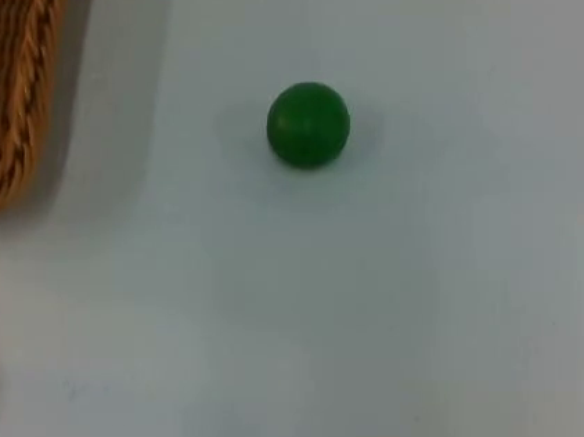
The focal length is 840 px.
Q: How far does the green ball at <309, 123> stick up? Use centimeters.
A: 4.0
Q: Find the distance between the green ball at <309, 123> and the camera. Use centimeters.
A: 43.5
